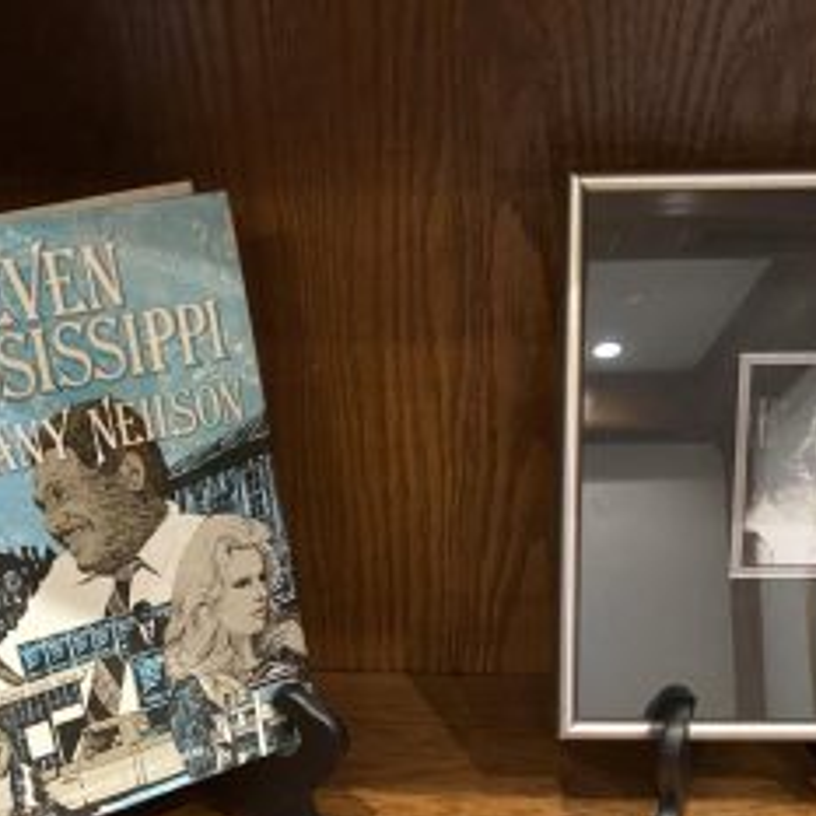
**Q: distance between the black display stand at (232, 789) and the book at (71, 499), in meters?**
In the real scene, the black display stand at (232, 789) and the book at (71, 499) are separated by 0.165 m, point to point.

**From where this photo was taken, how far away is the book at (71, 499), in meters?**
Looking through the camera, the book at (71, 499) is about 0.863 m away.

